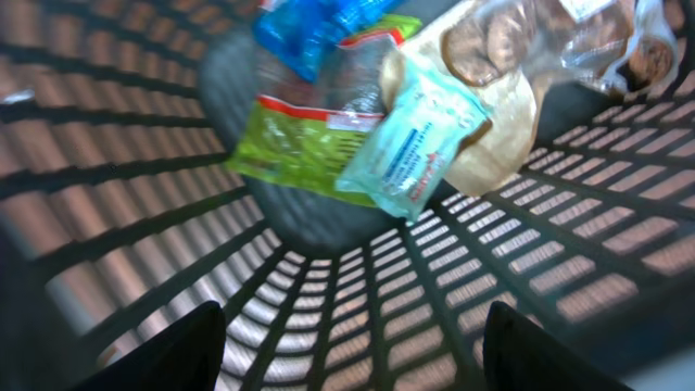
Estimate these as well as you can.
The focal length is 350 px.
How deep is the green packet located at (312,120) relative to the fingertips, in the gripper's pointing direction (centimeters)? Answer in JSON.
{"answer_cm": 21.9}
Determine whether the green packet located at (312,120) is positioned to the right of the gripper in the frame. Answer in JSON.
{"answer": false}
